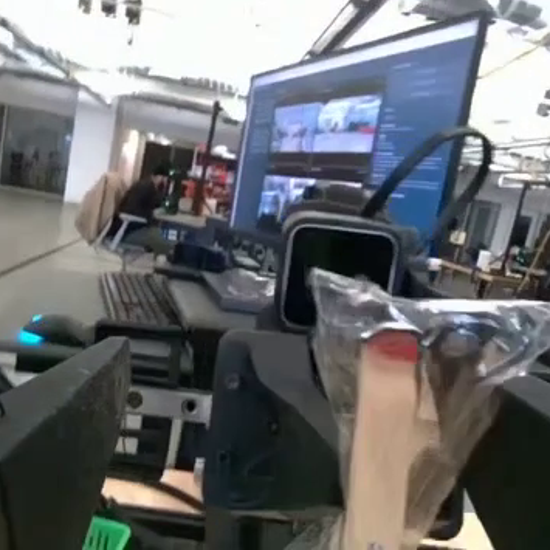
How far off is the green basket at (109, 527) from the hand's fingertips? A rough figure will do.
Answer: Around 0.42 metres
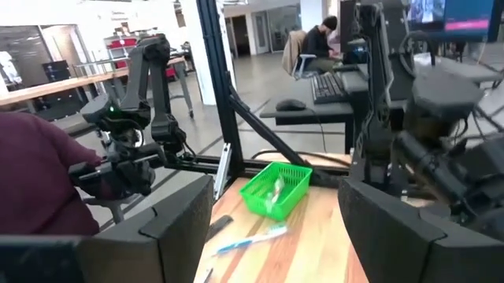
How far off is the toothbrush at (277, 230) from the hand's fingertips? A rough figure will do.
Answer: Around 0.43 metres
